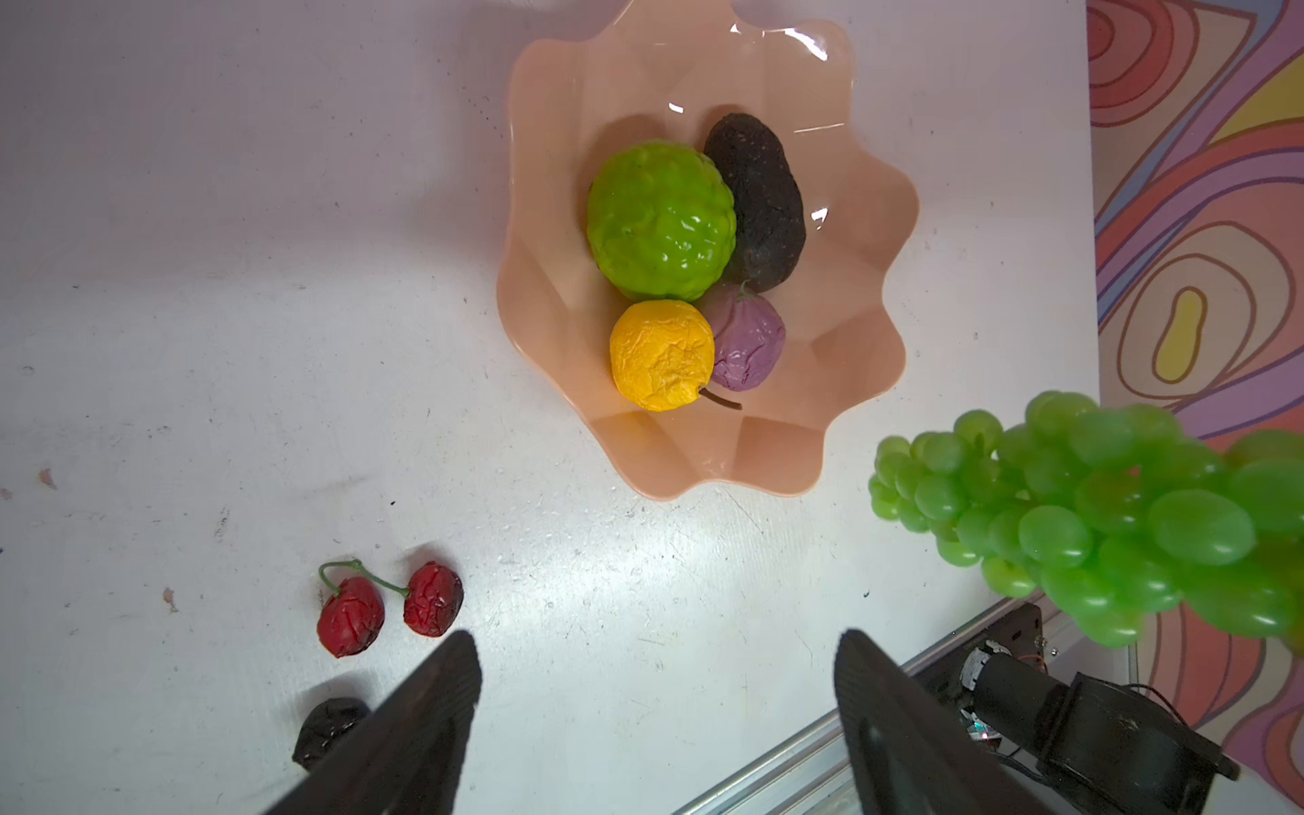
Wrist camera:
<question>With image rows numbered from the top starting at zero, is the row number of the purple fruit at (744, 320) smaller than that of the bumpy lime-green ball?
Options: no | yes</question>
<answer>no</answer>
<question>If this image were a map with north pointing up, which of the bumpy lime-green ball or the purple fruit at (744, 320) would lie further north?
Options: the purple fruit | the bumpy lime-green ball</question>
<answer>the bumpy lime-green ball</answer>
